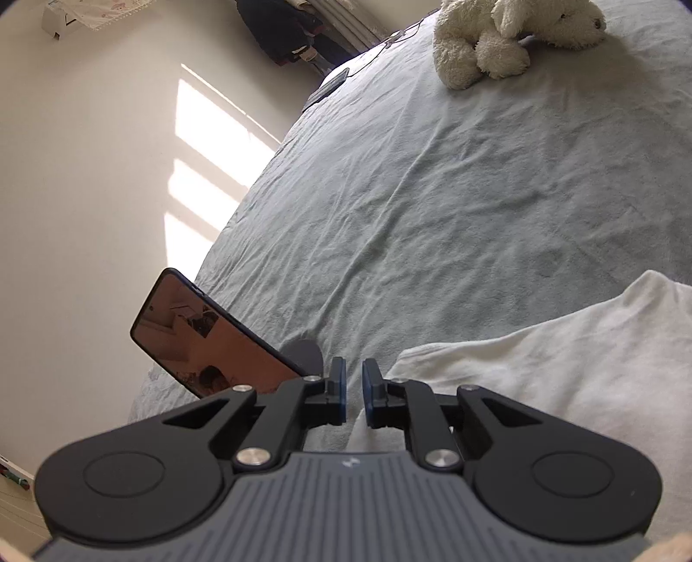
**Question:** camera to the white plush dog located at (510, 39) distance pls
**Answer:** Approx. 26.3 cm

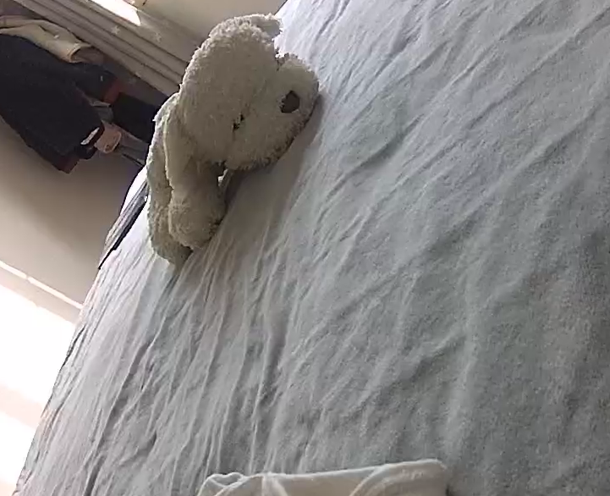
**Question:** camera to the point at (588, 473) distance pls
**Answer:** Approx. 12.4 cm

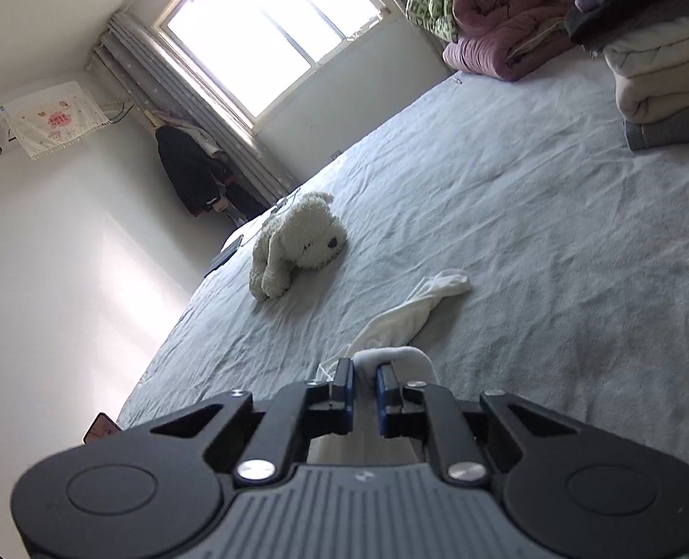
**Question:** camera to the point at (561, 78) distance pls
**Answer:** Approx. 52.7 cm

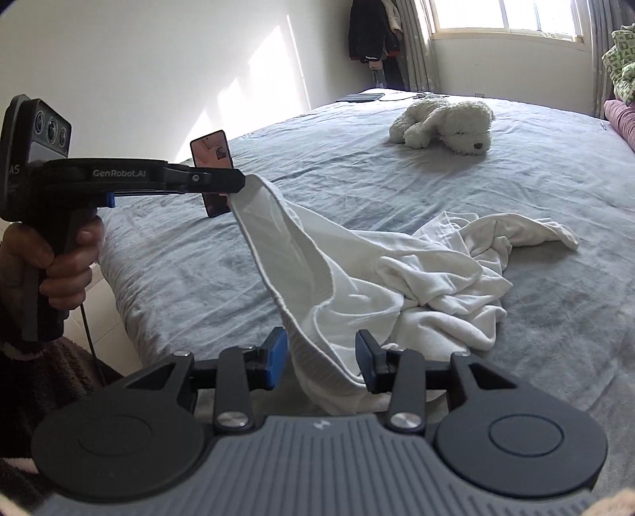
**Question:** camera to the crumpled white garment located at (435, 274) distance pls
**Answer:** Approx. 22.8 cm

